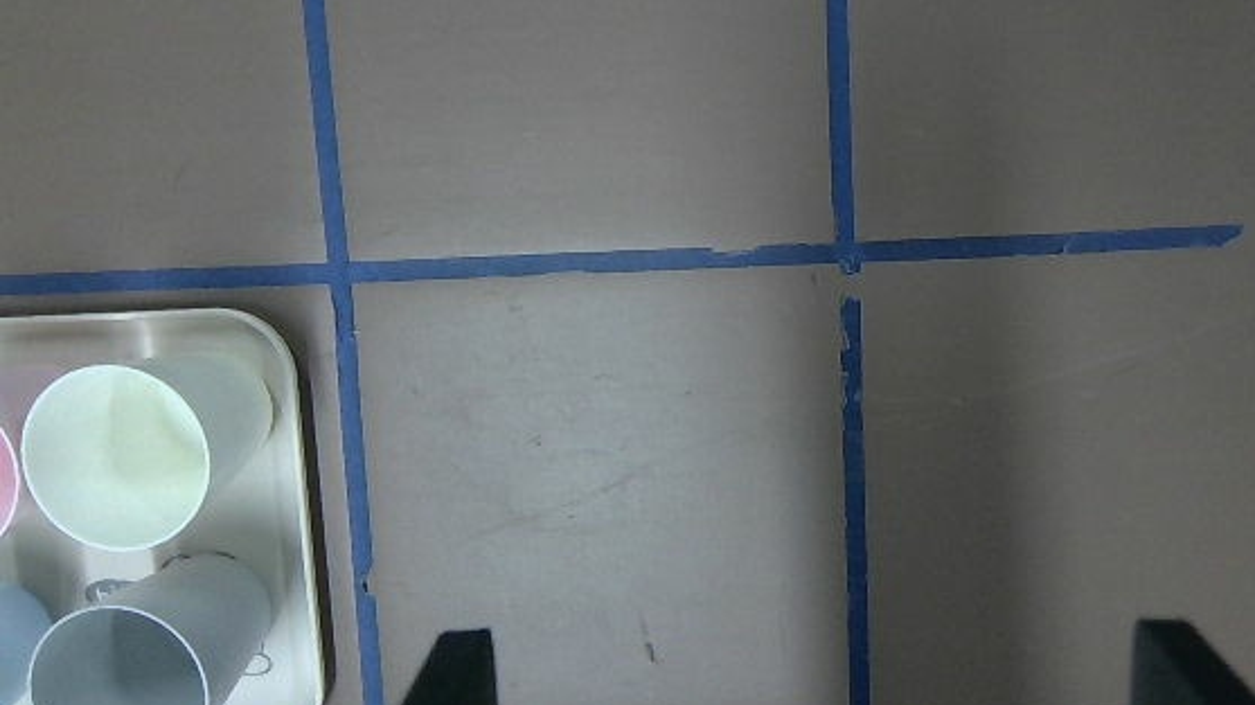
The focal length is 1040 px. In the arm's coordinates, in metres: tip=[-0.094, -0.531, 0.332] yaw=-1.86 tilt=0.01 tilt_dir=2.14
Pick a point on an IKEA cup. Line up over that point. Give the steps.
IKEA cup: pixel (131, 674)
Going straight down, the gripper lands at: (758, 312)
Error right in the image ≈ -0.280 m
Error up in the image ≈ -0.150 m
Image right, in the arm's axes = (cos(yaw), sin(yaw)) = (cos(-1.86), sin(-1.86)) = (-0.285, -0.958)
Image up, in the arm's axes = (-sin(yaw), cos(yaw)) = (0.958, -0.285)
Move = error right × image right + error up × image up = -0.280 × (-0.285, -0.958) + (-0.150) × (0.958, -0.285) = (-0.064, 0.311) m
Goal = tip + move = (-0.094, -0.531) + (-0.064, 0.311) = (-0.158, -0.220) m
Distance to move = √((-0.064)² + 0.311²) = 0.318 m
Already lined up (within 0.02 m)? 0.318 ≥ 0.02, so no
